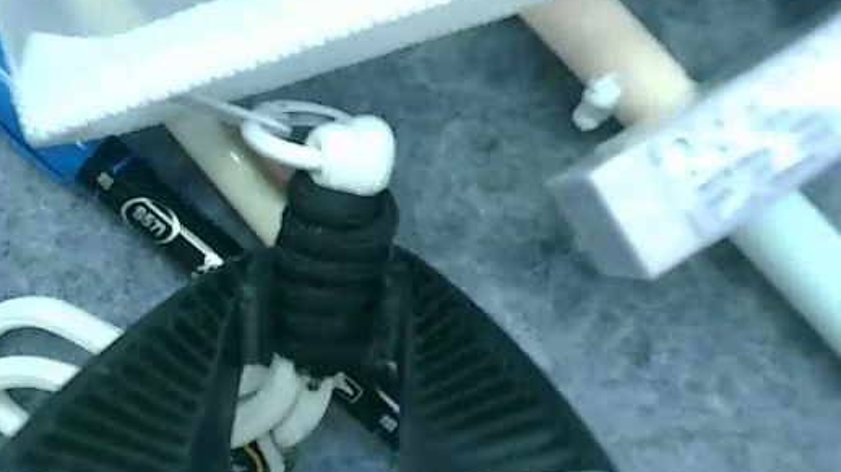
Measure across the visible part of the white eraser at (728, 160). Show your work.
True span ≈ 1.6 cm
Edges: (695, 102), (758, 212)
Span in pixels = √((758 - 695)² + (212 - 102)²) = 127 px
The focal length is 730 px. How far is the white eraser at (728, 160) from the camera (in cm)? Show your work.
Distance from the camera = focal length × true span / span in pixels = 730 × 1.6 / 127 = 9.2 cm
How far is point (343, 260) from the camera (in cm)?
11.5
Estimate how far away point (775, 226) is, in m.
0.110
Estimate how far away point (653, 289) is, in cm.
12.6
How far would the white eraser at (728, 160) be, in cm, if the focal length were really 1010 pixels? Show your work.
Distance from the camera = focal length × true span / span in pixels = 1010 × 1.6 / 127 = 12.7 cm
